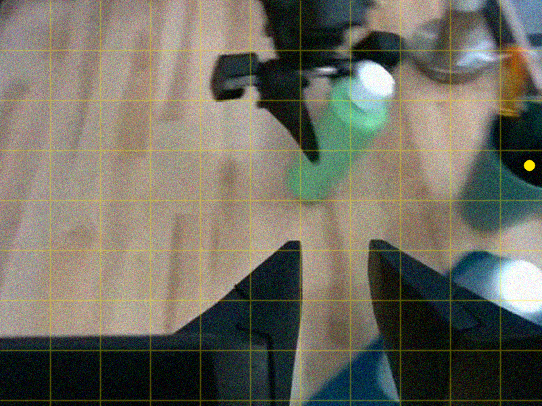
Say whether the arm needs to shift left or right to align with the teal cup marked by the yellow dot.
right
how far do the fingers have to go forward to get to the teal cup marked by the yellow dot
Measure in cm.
22.1
